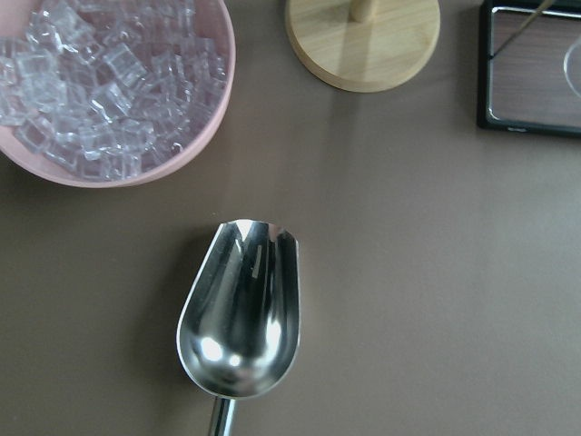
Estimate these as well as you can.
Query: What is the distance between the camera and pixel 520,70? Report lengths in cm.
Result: 40.7 cm, roughly.
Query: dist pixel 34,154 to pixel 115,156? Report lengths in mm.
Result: Straight line: 63 mm.
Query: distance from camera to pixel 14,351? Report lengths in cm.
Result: 37.1 cm, roughly.
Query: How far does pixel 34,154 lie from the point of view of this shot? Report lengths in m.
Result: Pixel 34,154 sits about 0.326 m away.
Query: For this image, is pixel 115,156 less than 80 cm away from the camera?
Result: Yes.
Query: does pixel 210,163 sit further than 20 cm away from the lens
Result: Yes.
